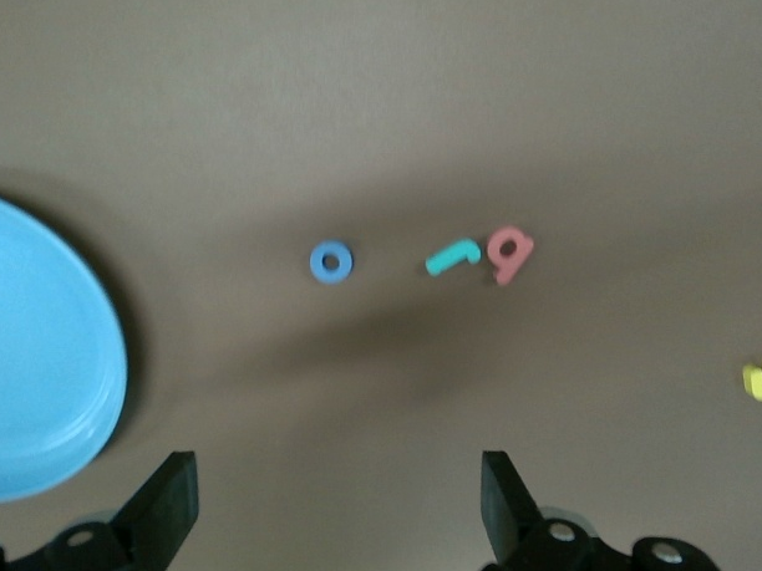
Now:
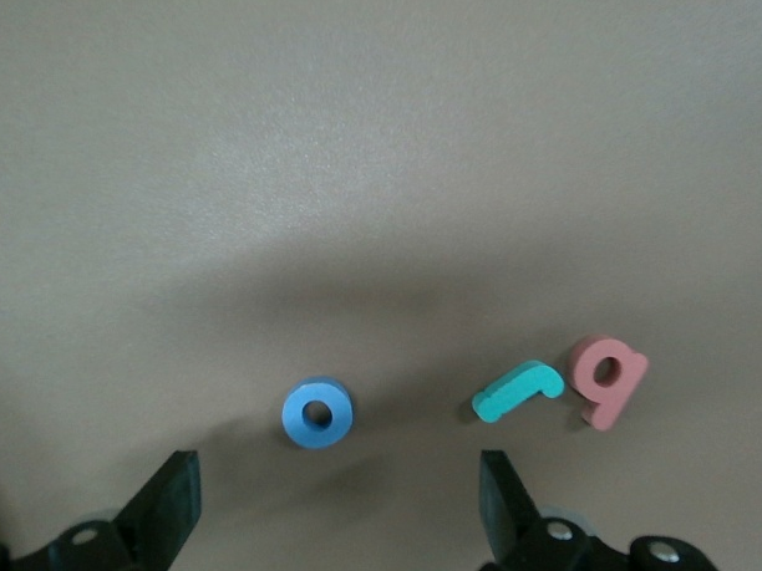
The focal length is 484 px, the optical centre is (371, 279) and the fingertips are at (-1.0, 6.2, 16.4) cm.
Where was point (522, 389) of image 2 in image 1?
[455, 256]
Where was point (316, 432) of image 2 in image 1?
[330, 273]
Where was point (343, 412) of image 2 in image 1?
[346, 262]
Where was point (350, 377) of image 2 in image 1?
[351, 241]
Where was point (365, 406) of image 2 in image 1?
[360, 259]
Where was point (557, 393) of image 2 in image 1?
[476, 260]
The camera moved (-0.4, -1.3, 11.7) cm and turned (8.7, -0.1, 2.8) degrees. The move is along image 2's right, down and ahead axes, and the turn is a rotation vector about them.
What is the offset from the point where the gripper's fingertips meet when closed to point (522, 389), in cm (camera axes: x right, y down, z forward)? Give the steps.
Match in image 1: (455, 256)
Lens distortion: small
Corrected for the turn = (455, 256) rotated by (-8.7, 0.1, -2.8) degrees = (457, 326)
Parallax in x = 457 - 522 = -65 px
Pixels from centre = 457 - 371 = 86 px
Depth = (focal length * move right - pixels from centre * move ahead) / parallax = (484 * (-0.4) - 86 * 11.7) / (-65) = (-193.6 - 1006.2) / (-65) = -1199.8 / (-65) = 18.5 cm
Right of the camera = (x - centre x) * depth / focal length = (522 - 371) * 18.5 / 484 = 5.8 cm
Down from the camera = (y - centre y) * depth / focal length = (389 - 279) * 18.5 / 484 = 4.2 cm
From the fingertips = (right, down, depth) - fingertips = (5.8, 4.2, 18.5) - (-1.0, 6.2, 16.4) = (6.8, -2.0, 2.1) cm
Is that point where the fingertips would close? no
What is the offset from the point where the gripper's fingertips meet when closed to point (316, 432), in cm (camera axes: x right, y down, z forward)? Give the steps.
Match in image 1: (330, 273)
Lens distortion: small
Corrected for the turn = (330, 273) rotated by (-8.7, 0.1, -2.8) degrees = (332, 349)
Parallax in y = 349 - 432 = -83 px
Pixels from centre = 349 - 279 = 70 px
Depth = (focal length * move down - pixels from centre * move ahead) / parallax = (484 * (-1.3) - 70 * 11.7) / (-83) = (-629.2 - 819) / (-83) = -1448.2 / (-83) = 17.4 cm
Right of the camera = (x - centre x) * depth / focal length = (316 - 371) * 17.4 / 484 = -2.0 cm
Down from the camera = (y - centre y) * depth / focal length = (432 - 279) * 17.4 / 484 = 5.5 cm
From the fingertips = (right, down, depth) - fingertips = (-2.0, 5.5, 17.4) - (-1.0, 6.2, 16.4) = (-1.0, -0.7, 1.0) cm
Is that point where the fingertips would close? maybe
